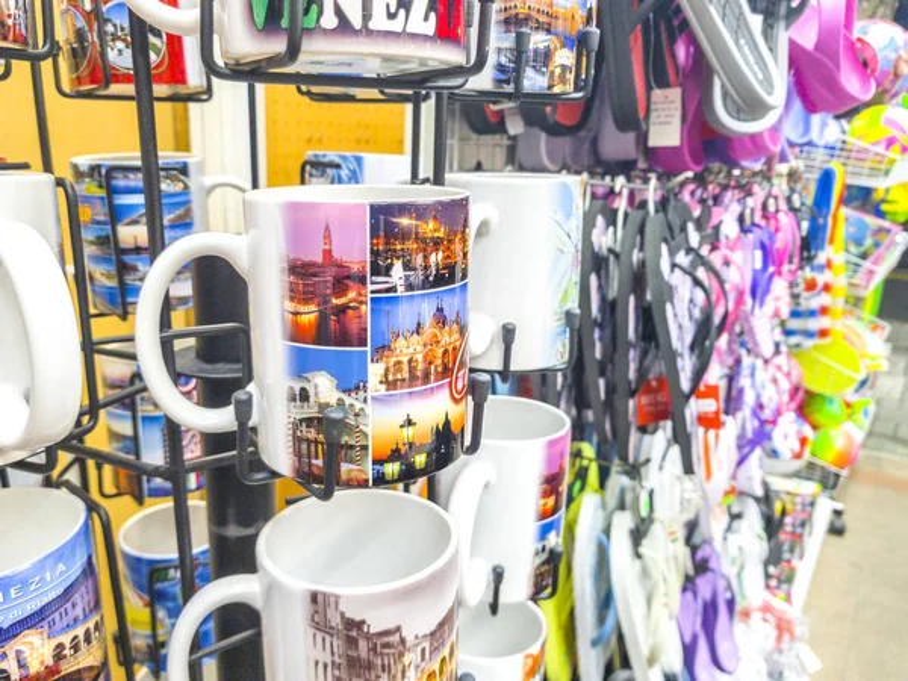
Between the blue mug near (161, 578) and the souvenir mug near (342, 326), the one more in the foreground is the souvenir mug.
